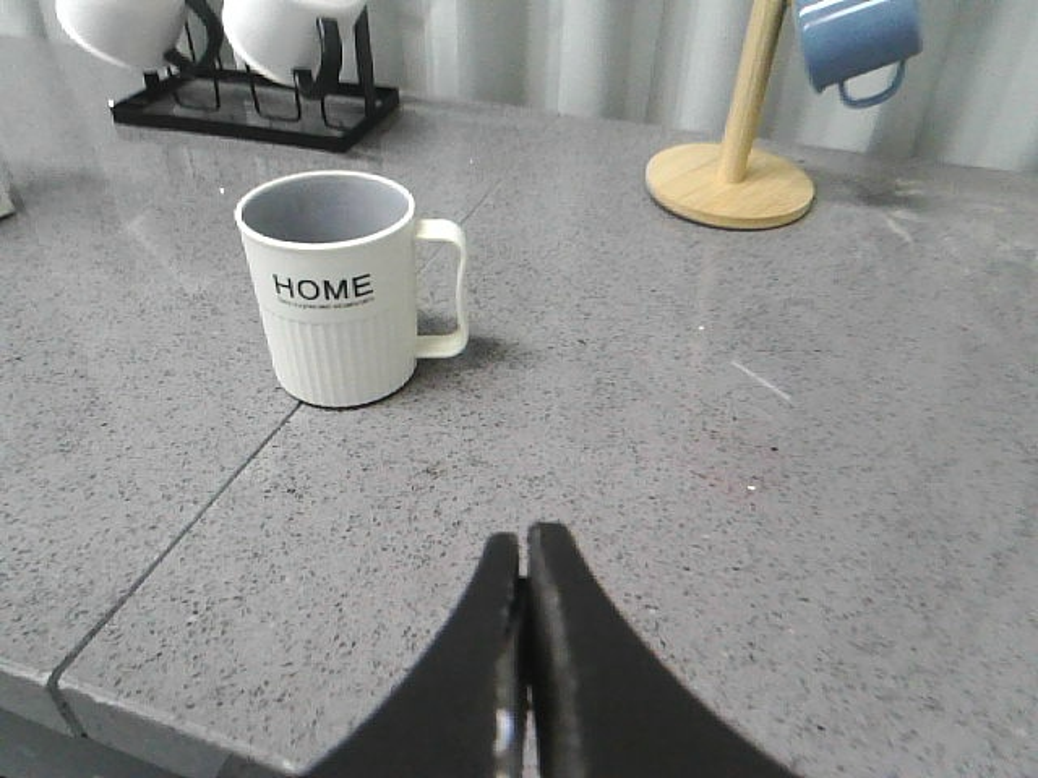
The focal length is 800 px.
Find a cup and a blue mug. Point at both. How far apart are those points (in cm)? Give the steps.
Cup: at (330, 352), depth ≈ 38.5 cm
Blue mug: at (852, 39), depth ≈ 50.9 cm
Difference in the image plane ≈ 36.3 cm
Depth difference = 50.9 − 38.5 = 12.4 cm
Total distance = √(difference in the image plane² + depth difference²) = √(36.3² + 12.4²) = 38.4 cm
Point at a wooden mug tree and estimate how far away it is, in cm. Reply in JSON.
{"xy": [730, 185], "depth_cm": 60.7}
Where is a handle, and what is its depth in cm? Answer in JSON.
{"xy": [433, 347], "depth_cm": 43.1}
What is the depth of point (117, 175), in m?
0.625
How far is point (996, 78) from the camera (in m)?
0.680
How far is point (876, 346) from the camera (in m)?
0.467
